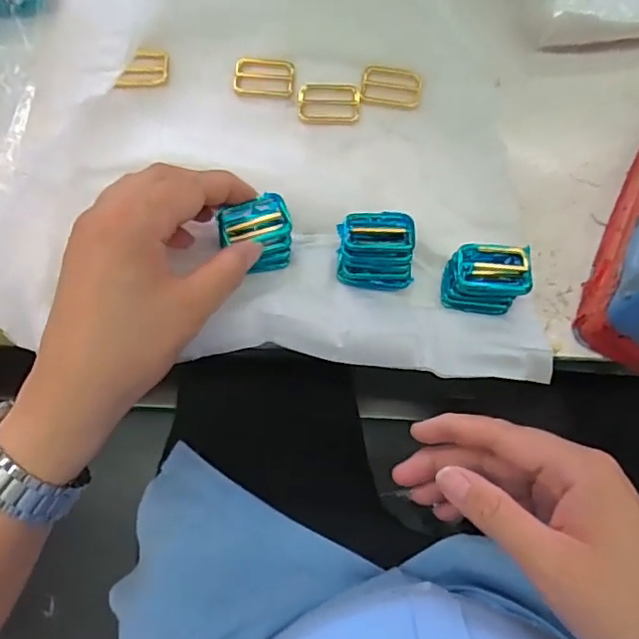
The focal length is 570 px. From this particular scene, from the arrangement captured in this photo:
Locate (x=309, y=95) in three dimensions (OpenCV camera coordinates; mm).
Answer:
(-7, -162, 414)

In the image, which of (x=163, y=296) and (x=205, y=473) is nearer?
(x=163, y=296)

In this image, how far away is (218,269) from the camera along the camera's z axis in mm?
318

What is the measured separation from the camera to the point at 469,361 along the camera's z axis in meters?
0.328

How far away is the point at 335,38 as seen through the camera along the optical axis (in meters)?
0.422

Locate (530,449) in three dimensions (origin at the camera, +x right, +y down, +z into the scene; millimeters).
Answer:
(107, 66, 289)

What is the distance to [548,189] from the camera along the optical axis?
393mm

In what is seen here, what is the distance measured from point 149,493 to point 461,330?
11.59 inches

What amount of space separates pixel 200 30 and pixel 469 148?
0.720ft

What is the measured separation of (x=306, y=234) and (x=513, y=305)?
144mm

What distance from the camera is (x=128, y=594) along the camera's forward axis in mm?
447

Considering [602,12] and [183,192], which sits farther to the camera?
[602,12]

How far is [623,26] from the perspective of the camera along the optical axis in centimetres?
39.7

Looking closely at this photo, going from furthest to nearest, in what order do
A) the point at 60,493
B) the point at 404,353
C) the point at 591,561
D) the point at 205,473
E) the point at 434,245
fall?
the point at 205,473 → the point at 434,245 → the point at 404,353 → the point at 60,493 → the point at 591,561

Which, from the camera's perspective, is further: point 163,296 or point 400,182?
point 400,182

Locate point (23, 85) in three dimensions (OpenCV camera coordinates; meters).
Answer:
(-0.207, -0.164, 0.399)

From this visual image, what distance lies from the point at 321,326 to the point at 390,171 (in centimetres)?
13.5

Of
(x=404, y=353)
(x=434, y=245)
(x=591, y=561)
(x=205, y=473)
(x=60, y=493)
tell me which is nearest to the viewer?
(x=591, y=561)

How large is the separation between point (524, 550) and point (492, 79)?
32.1cm

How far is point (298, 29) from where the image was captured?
16.65 inches

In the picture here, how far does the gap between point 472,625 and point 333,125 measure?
32.4cm

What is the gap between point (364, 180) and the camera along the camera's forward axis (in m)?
0.401

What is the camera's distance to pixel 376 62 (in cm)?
41.9
